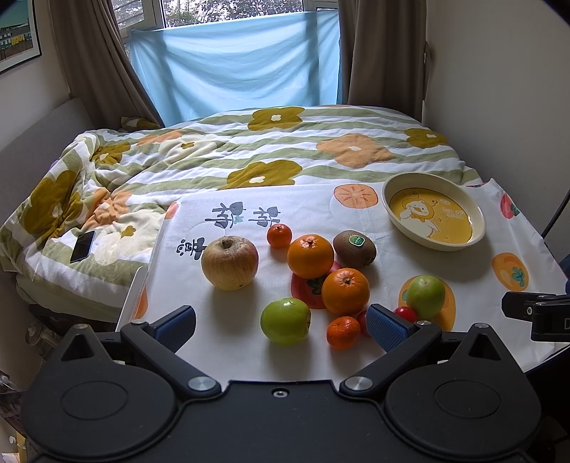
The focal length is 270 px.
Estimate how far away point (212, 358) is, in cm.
28.7
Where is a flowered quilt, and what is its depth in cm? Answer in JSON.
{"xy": [249, 149], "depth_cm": 103.2}
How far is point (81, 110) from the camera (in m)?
1.153
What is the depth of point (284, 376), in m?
0.269
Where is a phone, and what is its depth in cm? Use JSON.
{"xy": [83, 246], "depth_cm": 71.1}
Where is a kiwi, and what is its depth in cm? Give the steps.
Pixel: (355, 248)
Edge pixels: (349, 230), (360, 269)
Apparent size = sqrt((360 - 349)^2 + (269 - 230)^2) = 41 px
Physical size ≈ 5.7 cm
Depth = focal length * physical size / apparent size = 270 * 5.7 / 41 = 37.5 cm
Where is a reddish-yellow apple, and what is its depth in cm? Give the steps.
Pixel: (229, 262)
Edge pixels: (200, 263), (258, 263)
Apparent size = 258 - 200 = 58 px
Physical size ≈ 7.3 cm
Depth = focal length * physical size / apparent size = 270 * 7.3 / 58 = 34.0 cm
